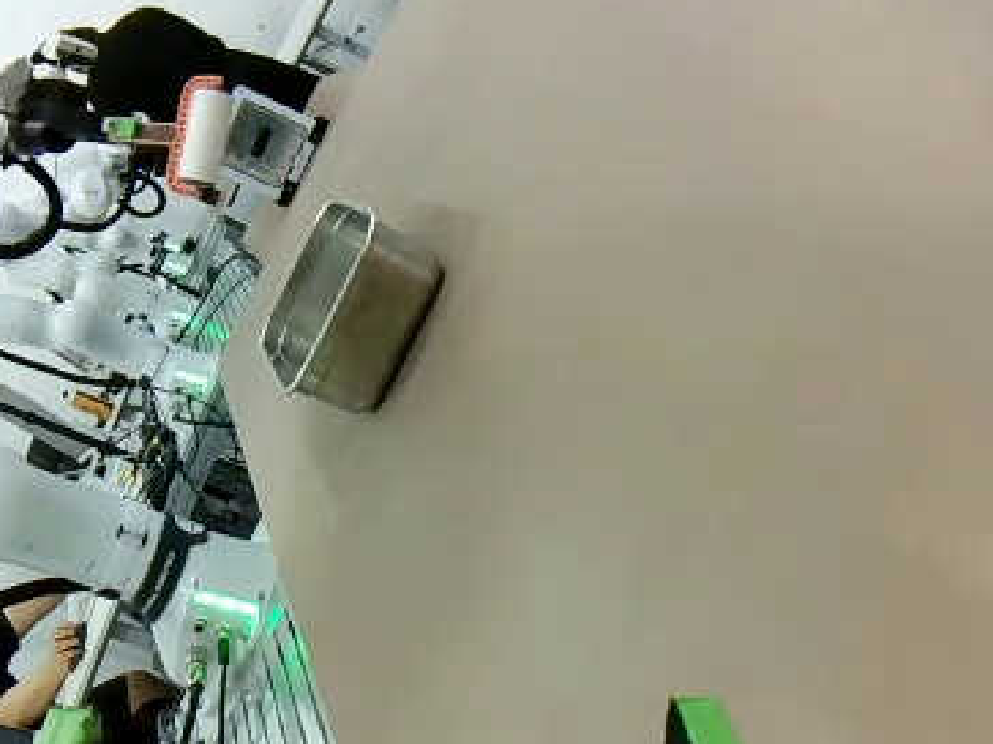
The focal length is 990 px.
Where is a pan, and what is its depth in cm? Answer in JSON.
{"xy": [350, 303], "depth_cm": 57.7}
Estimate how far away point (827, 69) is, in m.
0.326
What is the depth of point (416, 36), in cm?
98.4
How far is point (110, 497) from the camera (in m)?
1.080
